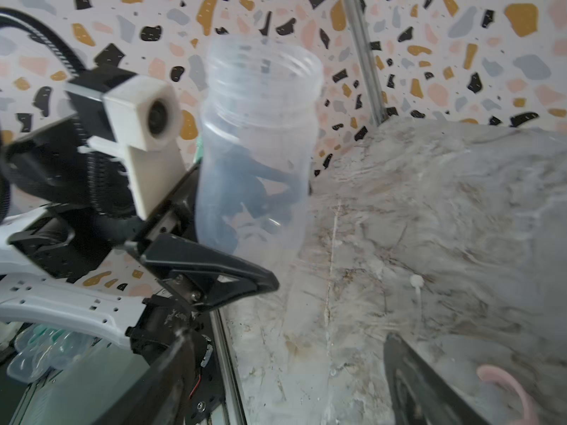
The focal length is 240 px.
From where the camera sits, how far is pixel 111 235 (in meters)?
0.216

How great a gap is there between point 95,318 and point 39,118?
0.427m

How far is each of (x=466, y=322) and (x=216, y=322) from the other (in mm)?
444

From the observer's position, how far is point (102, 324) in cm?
34.7

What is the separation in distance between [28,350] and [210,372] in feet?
2.092

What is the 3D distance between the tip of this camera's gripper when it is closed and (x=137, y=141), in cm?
12.4

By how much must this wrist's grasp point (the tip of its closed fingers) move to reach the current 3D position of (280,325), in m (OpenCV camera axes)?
(-0.009, 0.141, 0.338)

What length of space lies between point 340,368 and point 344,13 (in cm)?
79.4

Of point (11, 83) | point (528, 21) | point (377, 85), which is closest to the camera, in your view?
point (528, 21)

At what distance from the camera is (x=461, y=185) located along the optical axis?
0.444 metres

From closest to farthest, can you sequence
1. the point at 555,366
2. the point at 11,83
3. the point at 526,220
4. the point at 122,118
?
the point at 122,118
the point at 555,366
the point at 526,220
the point at 11,83

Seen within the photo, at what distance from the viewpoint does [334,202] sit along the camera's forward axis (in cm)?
59.8

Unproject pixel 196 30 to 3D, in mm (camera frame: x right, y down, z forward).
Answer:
(-201, -393, 553)

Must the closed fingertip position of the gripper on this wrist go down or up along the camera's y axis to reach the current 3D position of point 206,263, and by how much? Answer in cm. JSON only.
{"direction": "up", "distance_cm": 2.2}

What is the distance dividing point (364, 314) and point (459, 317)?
124 mm

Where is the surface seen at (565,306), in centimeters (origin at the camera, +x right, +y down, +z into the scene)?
(32.3, 10.1, 26.4)

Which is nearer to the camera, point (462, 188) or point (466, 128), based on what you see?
point (462, 188)

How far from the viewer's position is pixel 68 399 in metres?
0.568

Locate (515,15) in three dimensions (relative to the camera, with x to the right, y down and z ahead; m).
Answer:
(0.409, -0.324, 0.406)

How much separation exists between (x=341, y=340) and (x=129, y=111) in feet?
1.219

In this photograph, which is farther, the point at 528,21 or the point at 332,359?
the point at 528,21

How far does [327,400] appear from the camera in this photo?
0.318 metres

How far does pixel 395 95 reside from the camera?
72.2 cm

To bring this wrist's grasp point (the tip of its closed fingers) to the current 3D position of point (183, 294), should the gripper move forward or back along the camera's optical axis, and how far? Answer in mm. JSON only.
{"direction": "forward", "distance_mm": 73}

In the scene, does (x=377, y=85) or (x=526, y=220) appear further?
(x=377, y=85)

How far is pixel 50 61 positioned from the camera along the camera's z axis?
0.480 metres

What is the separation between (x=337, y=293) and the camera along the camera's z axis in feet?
1.378
